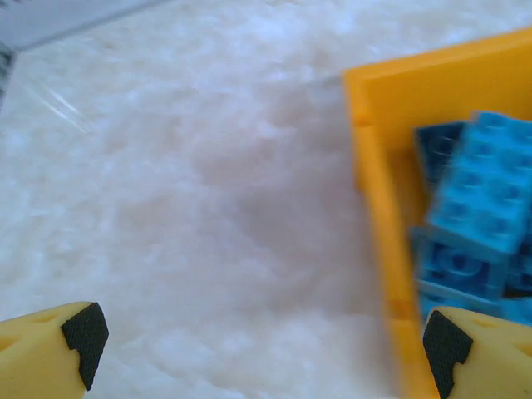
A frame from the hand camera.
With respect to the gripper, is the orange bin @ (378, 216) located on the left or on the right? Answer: Right
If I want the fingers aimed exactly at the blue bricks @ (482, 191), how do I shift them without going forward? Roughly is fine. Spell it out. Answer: Four inches right and one inch up
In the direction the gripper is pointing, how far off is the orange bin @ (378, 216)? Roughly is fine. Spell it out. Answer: Two inches
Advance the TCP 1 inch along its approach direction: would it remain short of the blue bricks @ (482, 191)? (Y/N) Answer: Y
